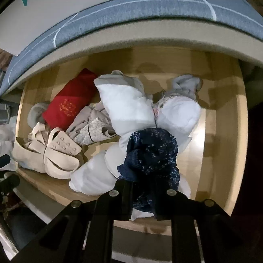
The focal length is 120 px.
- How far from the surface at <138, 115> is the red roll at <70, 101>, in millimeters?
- They're about 119 millimeters apart.
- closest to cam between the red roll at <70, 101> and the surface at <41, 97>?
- That would be the red roll at <70, 101>.
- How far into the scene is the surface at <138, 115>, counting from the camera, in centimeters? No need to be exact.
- I'd say 13 centimeters.
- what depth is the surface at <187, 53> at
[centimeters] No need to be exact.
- Around 17 centimeters.
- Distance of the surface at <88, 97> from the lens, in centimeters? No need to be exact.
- Maybe 19 centimeters.
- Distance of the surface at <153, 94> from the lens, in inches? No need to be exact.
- Its depth is about 7 inches.
